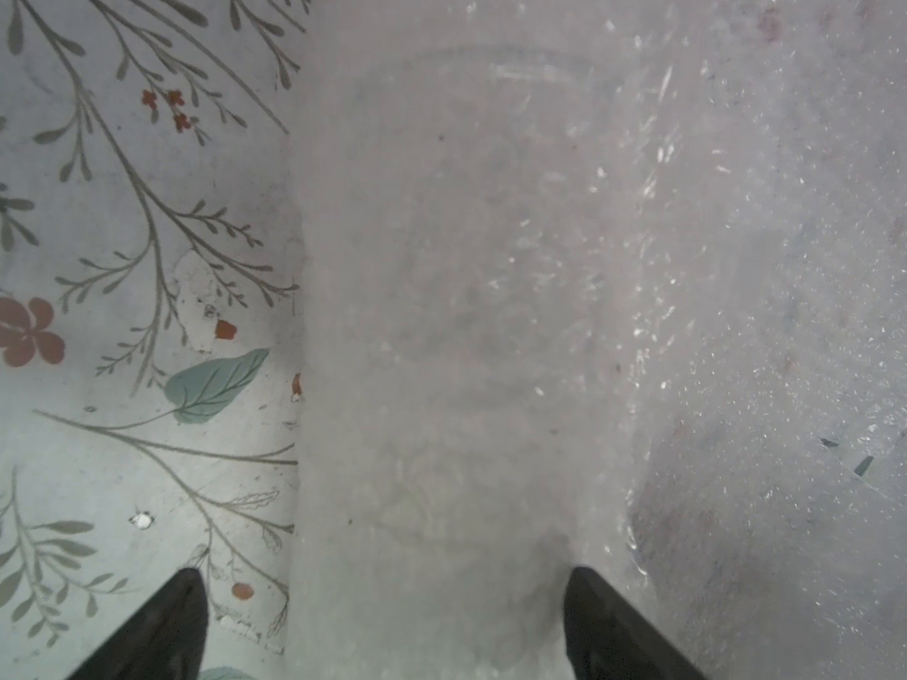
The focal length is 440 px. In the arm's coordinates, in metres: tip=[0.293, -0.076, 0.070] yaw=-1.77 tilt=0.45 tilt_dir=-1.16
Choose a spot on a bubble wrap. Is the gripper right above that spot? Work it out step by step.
Bubble wrap: pixel (662, 178)
Going straight down, the gripper lands at: (323, 458)
Offset right in the image ≈ 0.142 m
Offset up in the image ≈ 0.090 m
Image right, in the arm's axes = (cos(yaw), sin(yaw)) = (cos(-1.77), sin(-1.77)) = (-0.198, -0.980)
Image up, in the arm's axes = (-sin(yaw), cos(yaw)) = (0.980, -0.198)
Move = offset right × image right + offset up × image up = 0.142 × (-0.198, -0.980) + 0.090 × (0.980, -0.198) = (0.060, -0.157) m
Goal = tip + move = (0.293, -0.076) + (0.060, -0.157) = (0.353, -0.233) m
Distance to move = √(0.060² + (-0.157)²) = 0.168 m
Lined up (within 0.02 m)? 0.168 ≥ 0.02, so no
